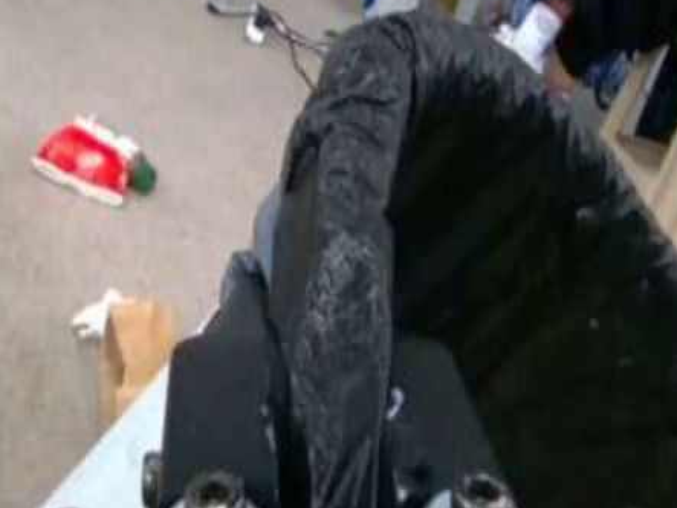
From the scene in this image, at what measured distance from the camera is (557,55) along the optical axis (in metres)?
2.09

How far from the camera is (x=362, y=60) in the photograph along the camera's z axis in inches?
5.92

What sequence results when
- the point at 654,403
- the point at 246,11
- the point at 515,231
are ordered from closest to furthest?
the point at 515,231, the point at 654,403, the point at 246,11

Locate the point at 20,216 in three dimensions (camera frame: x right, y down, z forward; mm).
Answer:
(-504, -46, 1129)

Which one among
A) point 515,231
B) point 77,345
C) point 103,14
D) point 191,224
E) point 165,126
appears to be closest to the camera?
point 515,231

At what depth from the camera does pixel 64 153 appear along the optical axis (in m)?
1.25

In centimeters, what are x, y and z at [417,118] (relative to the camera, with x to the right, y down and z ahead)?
(1.7, -2.2, 17.1)

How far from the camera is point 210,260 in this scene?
1234mm

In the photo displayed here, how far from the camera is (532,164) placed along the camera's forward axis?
20.1cm

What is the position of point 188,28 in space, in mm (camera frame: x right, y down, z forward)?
(-425, -477, 2099)

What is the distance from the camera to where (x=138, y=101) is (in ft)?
5.29

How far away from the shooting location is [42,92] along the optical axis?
4.872ft

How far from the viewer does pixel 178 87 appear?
5.733ft

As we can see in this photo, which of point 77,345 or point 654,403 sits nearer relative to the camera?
point 654,403

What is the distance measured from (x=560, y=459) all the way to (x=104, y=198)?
1.12 metres

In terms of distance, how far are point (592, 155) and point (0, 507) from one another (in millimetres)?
705

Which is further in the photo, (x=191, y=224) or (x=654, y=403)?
(x=191, y=224)

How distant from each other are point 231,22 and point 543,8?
2.906 feet

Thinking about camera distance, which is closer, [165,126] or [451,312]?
[451,312]

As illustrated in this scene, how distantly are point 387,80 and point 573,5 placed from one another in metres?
1.94

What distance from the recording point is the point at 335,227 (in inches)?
4.52

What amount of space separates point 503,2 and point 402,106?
11.050ft
